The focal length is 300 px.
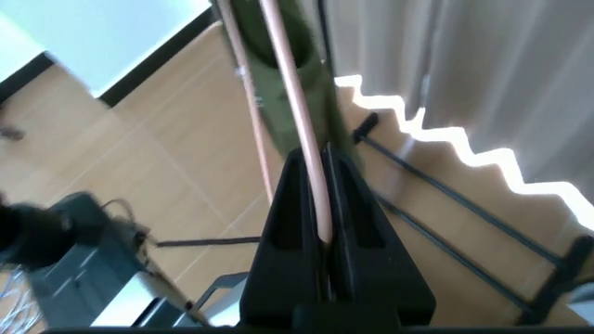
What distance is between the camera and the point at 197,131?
1.45m

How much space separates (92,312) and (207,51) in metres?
1.50

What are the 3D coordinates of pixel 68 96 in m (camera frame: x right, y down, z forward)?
(-1.392, -0.433, 1.850)

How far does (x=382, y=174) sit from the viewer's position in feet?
3.61

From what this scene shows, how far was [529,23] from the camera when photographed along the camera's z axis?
67.3 centimetres

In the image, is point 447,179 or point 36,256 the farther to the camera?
point 447,179

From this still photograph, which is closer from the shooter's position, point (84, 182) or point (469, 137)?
point (469, 137)

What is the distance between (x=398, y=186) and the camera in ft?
3.50

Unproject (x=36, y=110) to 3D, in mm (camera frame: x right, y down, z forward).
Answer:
(-1624, -355, 1893)

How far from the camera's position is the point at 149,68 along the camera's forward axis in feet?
5.74

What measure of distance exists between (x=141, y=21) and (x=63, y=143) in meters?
0.81

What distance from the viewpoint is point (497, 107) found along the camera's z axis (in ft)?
3.04

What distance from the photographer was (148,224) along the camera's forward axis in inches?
52.24

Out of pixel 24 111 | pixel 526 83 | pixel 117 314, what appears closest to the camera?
pixel 117 314

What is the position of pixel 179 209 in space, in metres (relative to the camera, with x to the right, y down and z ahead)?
(-0.497, 0.182, 1.311)

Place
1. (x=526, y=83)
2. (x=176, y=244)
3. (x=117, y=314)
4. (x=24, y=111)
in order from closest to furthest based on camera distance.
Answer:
(x=117, y=314) < (x=526, y=83) < (x=176, y=244) < (x=24, y=111)

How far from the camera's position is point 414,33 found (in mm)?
872

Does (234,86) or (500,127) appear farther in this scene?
(234,86)

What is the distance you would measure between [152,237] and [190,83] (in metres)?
0.80

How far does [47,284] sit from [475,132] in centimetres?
119.3

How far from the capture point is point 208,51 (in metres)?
1.64

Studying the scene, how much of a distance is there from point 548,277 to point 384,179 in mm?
537

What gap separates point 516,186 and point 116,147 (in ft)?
5.75
